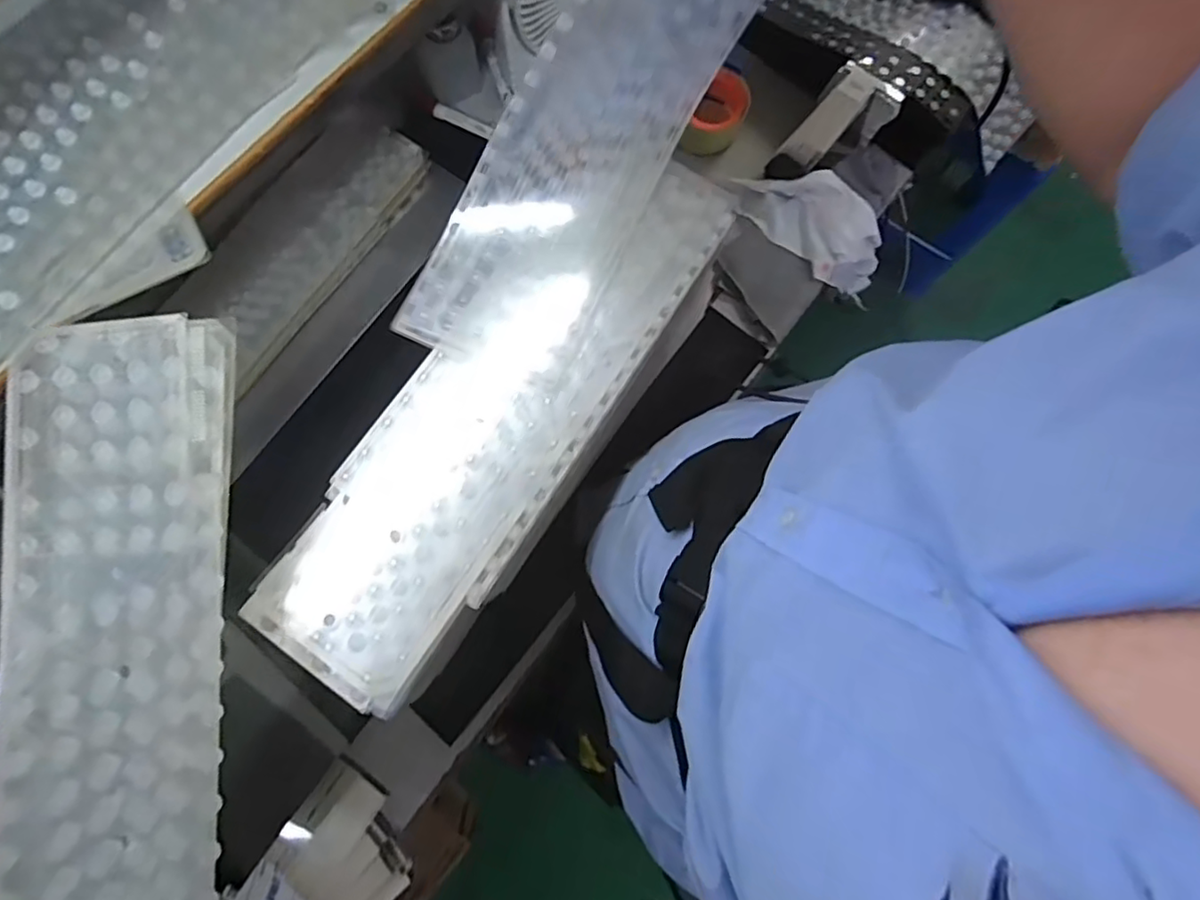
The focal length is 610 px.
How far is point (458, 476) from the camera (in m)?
0.384
